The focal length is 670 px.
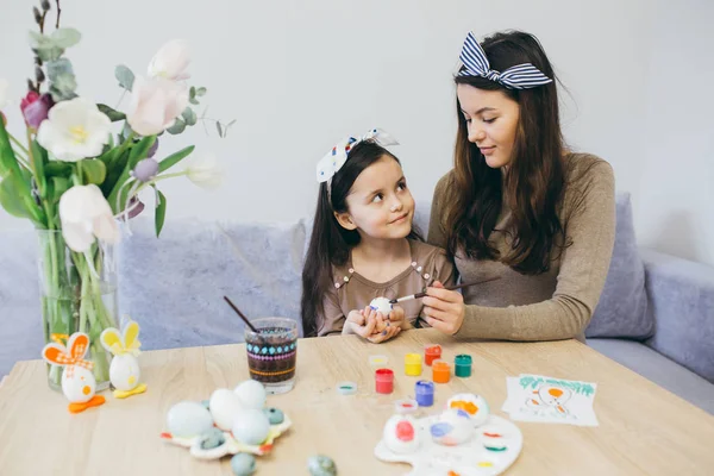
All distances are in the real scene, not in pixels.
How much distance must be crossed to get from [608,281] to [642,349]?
9.6 inches

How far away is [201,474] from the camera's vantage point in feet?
2.71

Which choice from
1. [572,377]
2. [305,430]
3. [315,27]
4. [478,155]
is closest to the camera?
[305,430]

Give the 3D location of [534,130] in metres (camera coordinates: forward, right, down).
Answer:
(1.55, 0.41, -0.25)

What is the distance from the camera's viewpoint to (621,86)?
2570 mm

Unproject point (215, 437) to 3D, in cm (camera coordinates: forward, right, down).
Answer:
(88, -19, 26)

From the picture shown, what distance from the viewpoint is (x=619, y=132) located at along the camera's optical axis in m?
2.60

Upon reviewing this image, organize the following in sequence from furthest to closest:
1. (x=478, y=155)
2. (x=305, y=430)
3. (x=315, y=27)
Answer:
(x=315, y=27) → (x=478, y=155) → (x=305, y=430)

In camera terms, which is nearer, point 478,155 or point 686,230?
point 478,155

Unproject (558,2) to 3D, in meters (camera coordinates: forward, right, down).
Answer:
(2.43, 0.74, -0.86)

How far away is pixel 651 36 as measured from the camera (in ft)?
8.36

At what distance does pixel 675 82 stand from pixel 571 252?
1328mm

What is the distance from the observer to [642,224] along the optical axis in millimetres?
2682

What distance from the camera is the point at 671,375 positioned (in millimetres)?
1954

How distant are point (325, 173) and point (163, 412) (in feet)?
2.82

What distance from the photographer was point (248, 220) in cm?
200

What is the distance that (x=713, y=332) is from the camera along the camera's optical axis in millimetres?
1973

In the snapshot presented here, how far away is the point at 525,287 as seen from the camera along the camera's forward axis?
168 cm

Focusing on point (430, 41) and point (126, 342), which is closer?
point (126, 342)

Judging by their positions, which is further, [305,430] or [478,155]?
[478,155]

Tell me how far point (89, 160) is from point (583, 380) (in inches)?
34.6

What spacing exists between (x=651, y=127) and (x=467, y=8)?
88 cm

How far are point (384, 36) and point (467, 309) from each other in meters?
1.27
